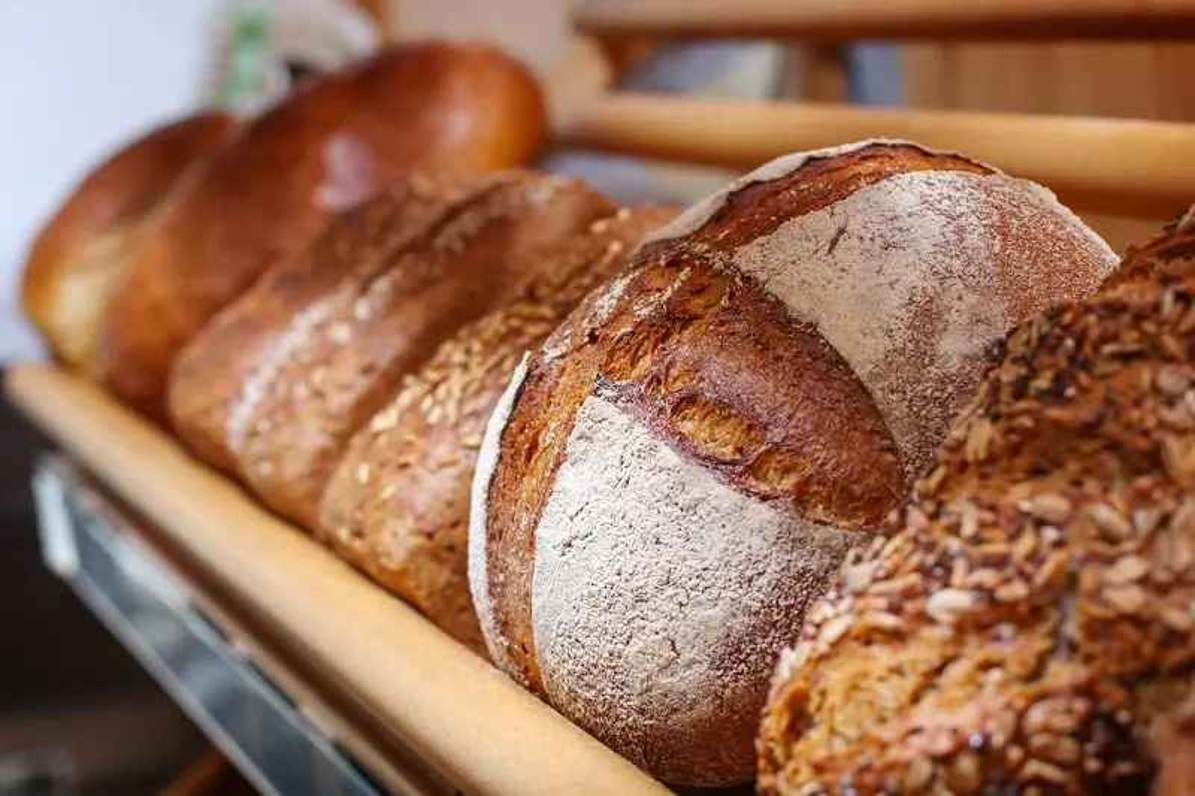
**Question:** How far into the scene is the round rustic loaf at pixel (743, 433), counting from the camera?
**Answer:** 64.0 cm.

**Question:** How far into the scene is point (970, 5), counting from the camera?
**Answer:** 84.2 cm.

**Question:** How far into the scene is point (919, 439), counting from the camera?
**Answer:** 63.0 cm.

